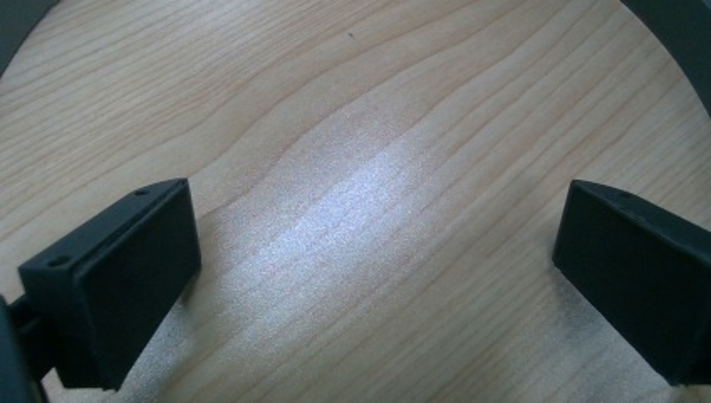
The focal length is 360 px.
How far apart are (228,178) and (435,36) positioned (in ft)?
0.279

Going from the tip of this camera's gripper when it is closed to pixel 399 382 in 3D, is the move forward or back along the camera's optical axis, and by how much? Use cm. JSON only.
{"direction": "back", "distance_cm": 2.6}

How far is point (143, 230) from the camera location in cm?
6.5

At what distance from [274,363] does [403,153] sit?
2.63 inches

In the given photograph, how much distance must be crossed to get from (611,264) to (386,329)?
51mm

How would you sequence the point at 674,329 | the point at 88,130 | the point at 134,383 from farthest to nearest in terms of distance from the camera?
the point at 88,130
the point at 134,383
the point at 674,329

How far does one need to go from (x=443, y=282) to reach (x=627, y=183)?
66 millimetres

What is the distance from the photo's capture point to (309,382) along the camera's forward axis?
0.281 ft

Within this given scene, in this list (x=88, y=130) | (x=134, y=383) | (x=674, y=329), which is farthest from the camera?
(x=88, y=130)

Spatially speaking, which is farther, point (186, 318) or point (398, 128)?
point (398, 128)

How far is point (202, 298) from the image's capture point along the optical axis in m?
0.091

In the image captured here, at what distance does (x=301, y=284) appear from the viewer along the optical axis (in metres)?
0.094

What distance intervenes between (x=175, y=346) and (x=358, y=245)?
2.01 inches

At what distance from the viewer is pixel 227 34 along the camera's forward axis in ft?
0.399

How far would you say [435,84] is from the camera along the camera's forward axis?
0.118m

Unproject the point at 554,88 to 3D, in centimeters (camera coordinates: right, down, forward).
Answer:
(6.7, -3.8, 12.1)

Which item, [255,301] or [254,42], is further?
[254,42]

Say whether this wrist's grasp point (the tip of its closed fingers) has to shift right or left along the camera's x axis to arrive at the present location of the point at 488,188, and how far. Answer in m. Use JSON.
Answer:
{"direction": "right", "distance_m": 0.029}

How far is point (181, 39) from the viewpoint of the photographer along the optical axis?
120 mm

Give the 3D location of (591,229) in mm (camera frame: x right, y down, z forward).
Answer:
(51, 6, 77)

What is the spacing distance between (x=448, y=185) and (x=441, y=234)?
1.5cm

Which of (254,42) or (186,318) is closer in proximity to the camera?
(186,318)

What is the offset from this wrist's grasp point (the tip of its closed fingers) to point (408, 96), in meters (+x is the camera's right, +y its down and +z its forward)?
(0.007, -0.040, 0.004)

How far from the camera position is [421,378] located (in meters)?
0.087

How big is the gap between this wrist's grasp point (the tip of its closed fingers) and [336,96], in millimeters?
43

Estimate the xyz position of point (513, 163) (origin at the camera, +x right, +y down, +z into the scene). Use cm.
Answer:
(4.9, -1.1, 11.0)

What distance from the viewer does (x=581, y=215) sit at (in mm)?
79
